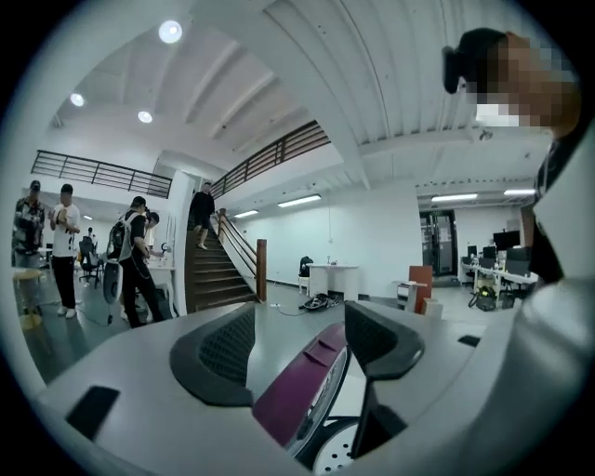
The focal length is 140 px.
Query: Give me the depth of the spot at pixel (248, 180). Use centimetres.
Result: 329.8 cm
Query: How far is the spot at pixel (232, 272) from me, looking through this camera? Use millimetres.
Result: 3017 mm
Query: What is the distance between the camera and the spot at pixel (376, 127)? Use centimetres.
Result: 142.8 cm
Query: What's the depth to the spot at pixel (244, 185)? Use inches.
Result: 133.9 in
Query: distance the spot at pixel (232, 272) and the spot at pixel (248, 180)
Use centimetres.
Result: 230.2 cm
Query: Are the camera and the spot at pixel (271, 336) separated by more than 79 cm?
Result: yes
